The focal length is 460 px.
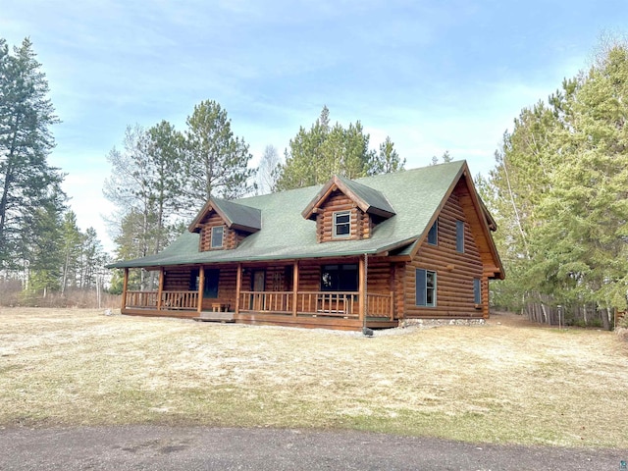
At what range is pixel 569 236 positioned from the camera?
67.4ft

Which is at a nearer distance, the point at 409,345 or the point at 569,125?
the point at 409,345

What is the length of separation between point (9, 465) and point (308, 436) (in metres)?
3.40

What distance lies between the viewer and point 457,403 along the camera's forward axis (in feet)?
27.0

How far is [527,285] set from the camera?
2305 centimetres

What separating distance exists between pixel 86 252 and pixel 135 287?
2372 cm

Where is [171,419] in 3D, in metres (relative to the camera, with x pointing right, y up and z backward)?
(-2.15, -2.78, -6.88)

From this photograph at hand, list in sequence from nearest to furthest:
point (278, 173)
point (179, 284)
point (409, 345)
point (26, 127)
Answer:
1. point (409, 345)
2. point (179, 284)
3. point (26, 127)
4. point (278, 173)

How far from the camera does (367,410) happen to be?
759cm

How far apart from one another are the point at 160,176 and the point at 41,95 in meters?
10.8

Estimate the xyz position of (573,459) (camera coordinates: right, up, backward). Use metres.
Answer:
(3.14, -2.71, -5.52)

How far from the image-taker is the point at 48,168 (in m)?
35.7

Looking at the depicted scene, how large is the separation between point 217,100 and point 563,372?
112 feet

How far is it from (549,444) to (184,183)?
36178mm

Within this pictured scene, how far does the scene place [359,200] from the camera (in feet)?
61.3

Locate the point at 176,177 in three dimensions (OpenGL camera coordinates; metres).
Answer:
(-11.63, 4.93, -38.47)

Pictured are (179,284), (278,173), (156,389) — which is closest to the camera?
(156,389)

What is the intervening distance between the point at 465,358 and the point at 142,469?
378 inches

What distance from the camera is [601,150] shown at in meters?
19.6

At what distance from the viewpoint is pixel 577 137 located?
20766mm

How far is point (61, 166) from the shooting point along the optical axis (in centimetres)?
3634

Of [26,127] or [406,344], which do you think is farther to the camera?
[26,127]

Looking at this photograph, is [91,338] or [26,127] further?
[26,127]
